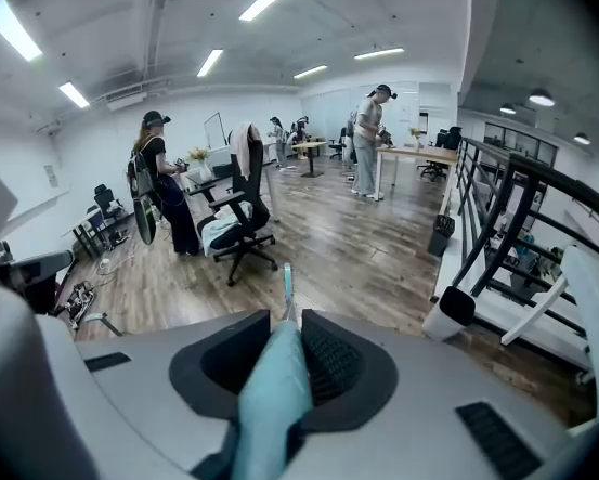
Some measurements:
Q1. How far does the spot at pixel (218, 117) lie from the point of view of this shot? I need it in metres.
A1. 2.58

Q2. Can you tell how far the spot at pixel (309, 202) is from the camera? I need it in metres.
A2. 2.47

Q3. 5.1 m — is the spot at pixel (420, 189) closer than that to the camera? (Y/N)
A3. Y

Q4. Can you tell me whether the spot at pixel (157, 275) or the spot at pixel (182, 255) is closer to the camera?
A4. spot at pixel (157, 275)

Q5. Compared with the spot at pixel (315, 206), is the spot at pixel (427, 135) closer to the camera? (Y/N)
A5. N

